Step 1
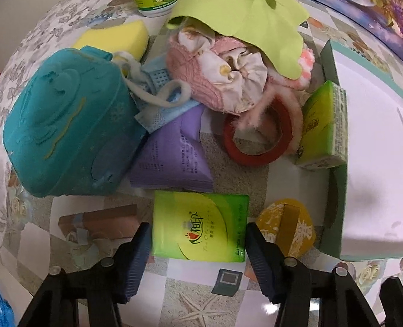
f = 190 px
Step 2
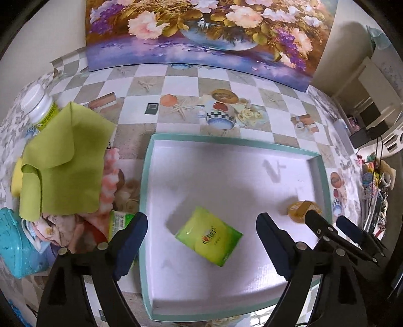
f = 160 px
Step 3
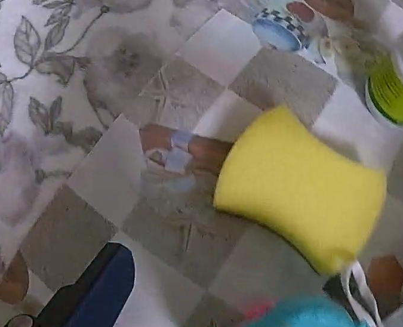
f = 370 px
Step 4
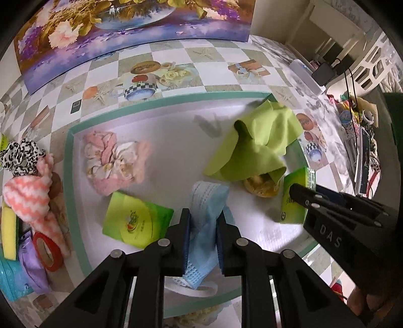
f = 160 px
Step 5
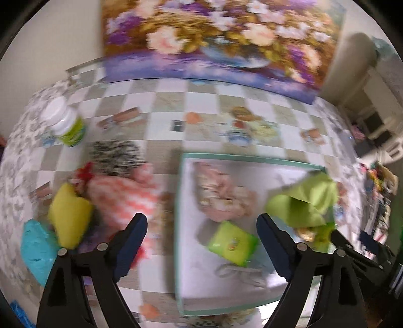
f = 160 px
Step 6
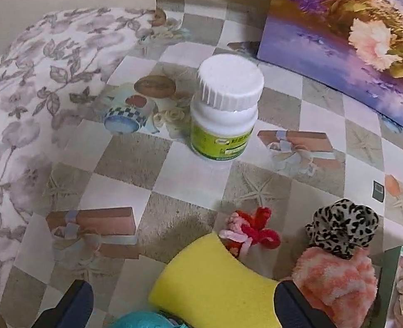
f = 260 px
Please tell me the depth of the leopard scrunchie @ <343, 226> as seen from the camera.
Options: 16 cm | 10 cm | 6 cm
16 cm
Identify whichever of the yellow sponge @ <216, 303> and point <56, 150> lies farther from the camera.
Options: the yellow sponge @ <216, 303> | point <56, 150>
point <56, 150>
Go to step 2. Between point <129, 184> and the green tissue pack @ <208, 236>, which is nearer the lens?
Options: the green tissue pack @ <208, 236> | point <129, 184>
the green tissue pack @ <208, 236>
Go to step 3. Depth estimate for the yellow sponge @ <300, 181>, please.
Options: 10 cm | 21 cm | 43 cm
21 cm
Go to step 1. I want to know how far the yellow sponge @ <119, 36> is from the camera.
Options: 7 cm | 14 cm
14 cm
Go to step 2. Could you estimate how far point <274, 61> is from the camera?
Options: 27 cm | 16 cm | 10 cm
27 cm
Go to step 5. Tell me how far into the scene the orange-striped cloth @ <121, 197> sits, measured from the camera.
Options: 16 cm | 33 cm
16 cm
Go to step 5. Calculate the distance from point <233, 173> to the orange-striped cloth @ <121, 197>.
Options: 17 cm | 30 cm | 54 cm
17 cm
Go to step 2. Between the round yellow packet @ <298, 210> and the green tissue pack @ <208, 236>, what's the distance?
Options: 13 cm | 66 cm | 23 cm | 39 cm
13 cm
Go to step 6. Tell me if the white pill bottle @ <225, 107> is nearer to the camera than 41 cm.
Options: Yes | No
Yes
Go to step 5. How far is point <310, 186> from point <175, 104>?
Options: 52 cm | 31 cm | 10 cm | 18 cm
31 cm
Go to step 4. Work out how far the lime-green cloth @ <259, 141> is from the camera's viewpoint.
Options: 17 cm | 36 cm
17 cm
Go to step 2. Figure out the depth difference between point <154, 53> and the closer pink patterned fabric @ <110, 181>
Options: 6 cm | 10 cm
10 cm
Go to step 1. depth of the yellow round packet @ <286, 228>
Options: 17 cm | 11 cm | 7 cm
11 cm
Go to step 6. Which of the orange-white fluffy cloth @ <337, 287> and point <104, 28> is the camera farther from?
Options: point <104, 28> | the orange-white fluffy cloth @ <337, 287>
point <104, 28>
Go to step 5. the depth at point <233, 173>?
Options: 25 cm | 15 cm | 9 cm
25 cm
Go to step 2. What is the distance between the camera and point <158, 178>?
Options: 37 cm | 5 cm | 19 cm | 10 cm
19 cm
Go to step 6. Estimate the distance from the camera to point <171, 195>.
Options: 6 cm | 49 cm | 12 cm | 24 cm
24 cm
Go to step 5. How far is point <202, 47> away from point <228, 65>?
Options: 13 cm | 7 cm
7 cm
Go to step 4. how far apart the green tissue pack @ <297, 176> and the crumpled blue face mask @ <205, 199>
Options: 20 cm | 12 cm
12 cm
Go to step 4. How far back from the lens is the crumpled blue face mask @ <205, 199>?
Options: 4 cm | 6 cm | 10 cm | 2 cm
10 cm
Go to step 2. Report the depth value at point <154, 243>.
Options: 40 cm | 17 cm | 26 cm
17 cm
